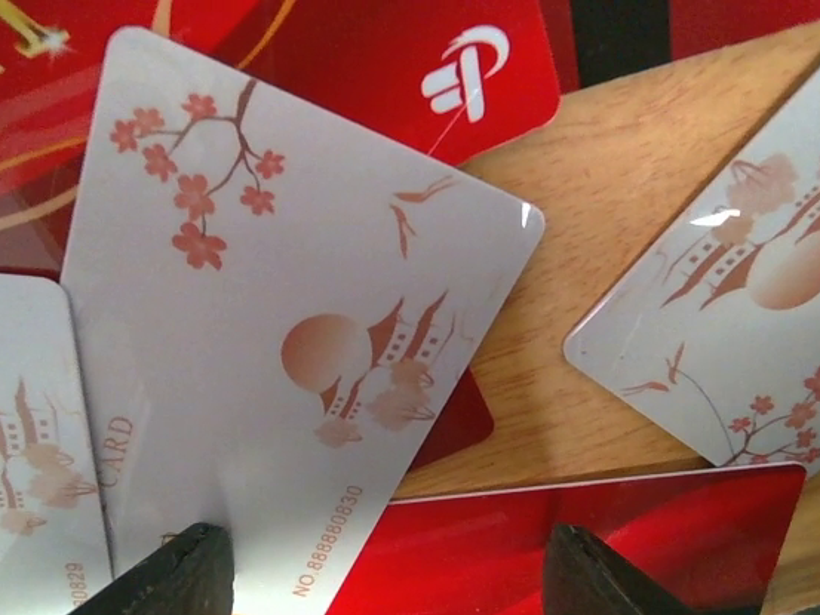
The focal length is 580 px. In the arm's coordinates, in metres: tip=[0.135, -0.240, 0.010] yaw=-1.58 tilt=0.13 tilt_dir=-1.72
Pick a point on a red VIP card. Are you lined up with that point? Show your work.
Red VIP card: pixel (436, 614)
Where the gripper would land: (384, 538)
Gap right in the image ~ 0.009 m
Gap up in the image ~ -0.021 m
Image right, in the arm's axes = (cos(yaw), sin(yaw)) = (cos(-1.58), sin(-1.58)) = (-0.009, -1.000)
Image up, in the arm's axes = (-sin(yaw), cos(yaw)) = (1.000, -0.009)
Move = gap right * image right + gap up * image up = 0.009 * (-0.009, -1.000) + (-0.021) * (1.000, -0.009) = (-0.021, -0.009) m
Target = tip + move = (0.135, -0.240) + (-0.021, -0.009) = (0.114, -0.249) m
Distance to move = sqrt((-0.021)**2 + (-0.009)**2) = 0.023 m
Lined up (within 0.02 m)? 0.023 >= 0.02, so no
